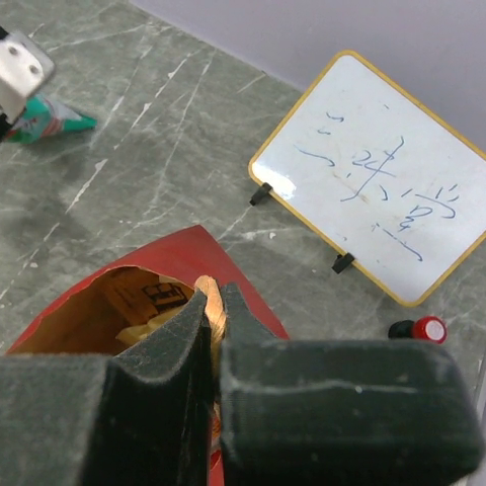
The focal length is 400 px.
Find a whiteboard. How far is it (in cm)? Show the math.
Location: (360, 161)
Edge pixels: (296, 105), (470, 251)
Size in the image = √((470 - 296)² + (251 - 105)²) = 227 px
Actual size ≈ 29.6 cm
Depth = focal length · actual size / size in the image = 400 · 29.6 / 227 = 52.2 cm
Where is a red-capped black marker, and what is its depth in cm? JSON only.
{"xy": [429, 328], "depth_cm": 47.0}
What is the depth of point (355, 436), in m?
0.029
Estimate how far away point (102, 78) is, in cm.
61.1
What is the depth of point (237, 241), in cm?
55.3
